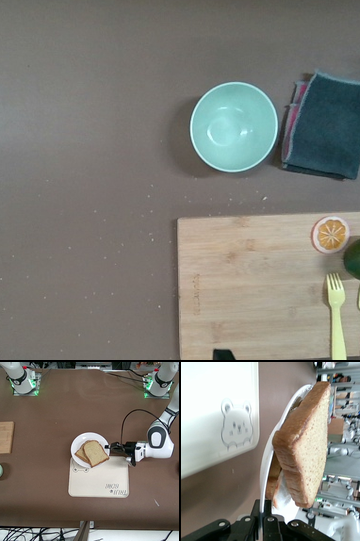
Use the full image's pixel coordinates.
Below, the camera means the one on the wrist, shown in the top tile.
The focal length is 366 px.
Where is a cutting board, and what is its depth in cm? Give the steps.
Position in the image: (253, 290)
Edge pixels: (283, 215), (288, 359)
Apparent span = √((288 − 283)² + (359 − 215)²) = 144 px
True span ≈ 23.7 cm
Distance from the camera = focal length × true span / apparent span = 366 × 23.7 / 144 = 60.2 cm
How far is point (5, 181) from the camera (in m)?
0.565
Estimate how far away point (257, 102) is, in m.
0.503
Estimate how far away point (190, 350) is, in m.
0.589
